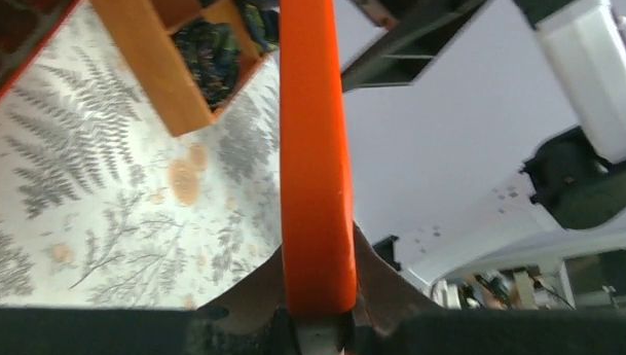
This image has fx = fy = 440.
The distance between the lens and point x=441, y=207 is 91.7 centimeters.
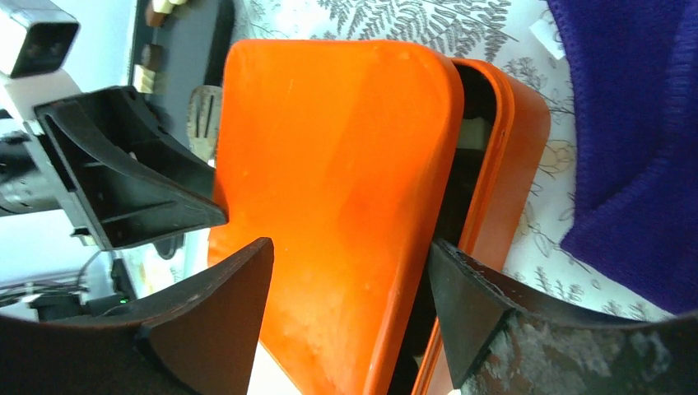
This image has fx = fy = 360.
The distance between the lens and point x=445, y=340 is 12.3 centimeters.
